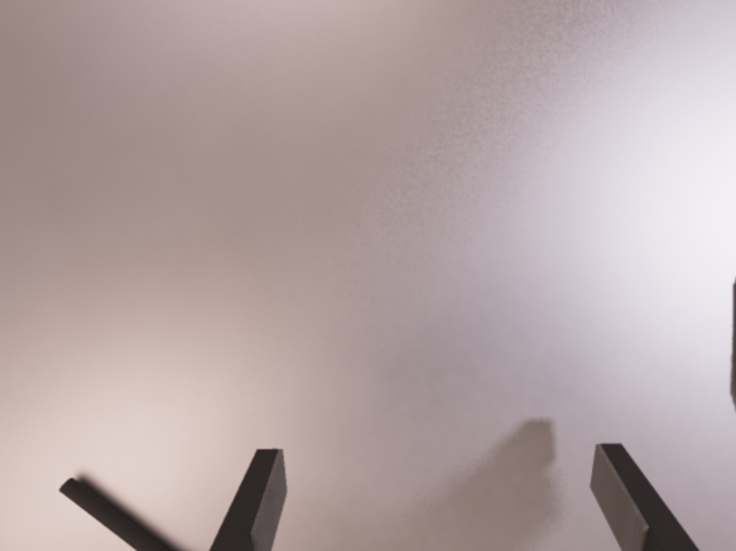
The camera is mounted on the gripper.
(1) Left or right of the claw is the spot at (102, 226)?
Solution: I'm going with left.
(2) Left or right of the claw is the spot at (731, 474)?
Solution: I'm going with right.
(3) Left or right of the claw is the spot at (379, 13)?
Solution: I'm going with left.
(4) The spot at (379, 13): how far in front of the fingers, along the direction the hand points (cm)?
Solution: About 6.4 centimeters, forward only.
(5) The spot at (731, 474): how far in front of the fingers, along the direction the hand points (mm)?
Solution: About 14 millimeters along the axis.
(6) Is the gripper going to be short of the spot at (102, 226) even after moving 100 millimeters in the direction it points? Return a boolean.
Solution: False
